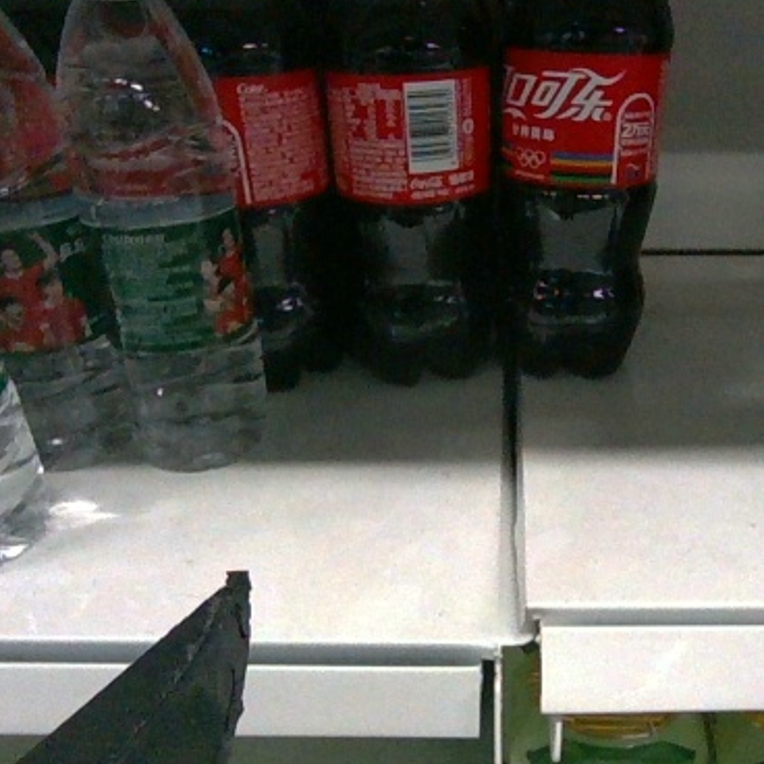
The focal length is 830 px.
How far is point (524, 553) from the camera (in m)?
0.318
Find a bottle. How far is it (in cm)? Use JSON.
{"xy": [590, 17], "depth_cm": 36.4}
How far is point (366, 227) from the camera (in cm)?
40.8
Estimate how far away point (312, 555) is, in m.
0.337
